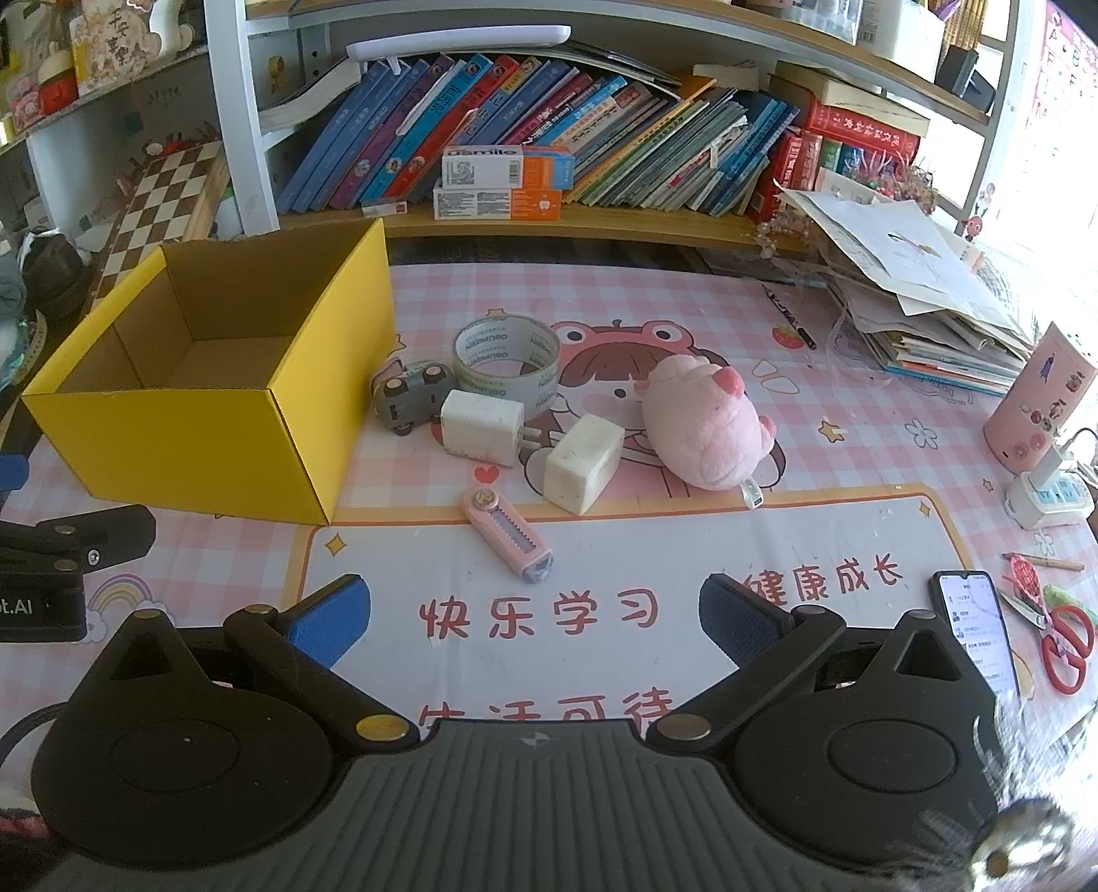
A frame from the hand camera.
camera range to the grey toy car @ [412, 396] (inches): 14.0
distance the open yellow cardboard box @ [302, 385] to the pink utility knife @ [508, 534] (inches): 5.8
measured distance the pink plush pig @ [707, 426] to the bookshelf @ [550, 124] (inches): 16.9
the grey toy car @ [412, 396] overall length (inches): 2.5
